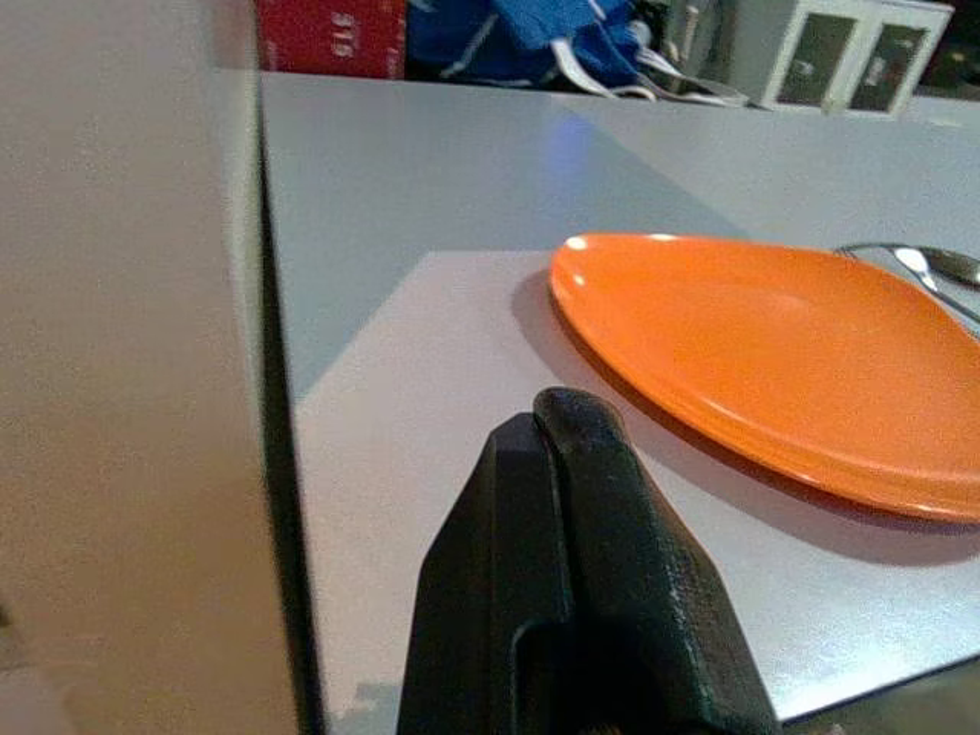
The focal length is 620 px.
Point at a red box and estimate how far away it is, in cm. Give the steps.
Position in the image: (331, 23)
Opposite edges: (262, 39), (403, 39)
Span in the image = 403 - 262 = 141 px
True span ≈ 14.9 cm
Distance from the camera = focal length · true span / span in the image = 620 · 14.9 / 141 = 65.5 cm
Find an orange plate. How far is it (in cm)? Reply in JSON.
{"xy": [712, 313], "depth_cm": 33.5}
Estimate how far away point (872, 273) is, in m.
0.38
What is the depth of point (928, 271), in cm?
44.0
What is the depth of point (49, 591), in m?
0.20
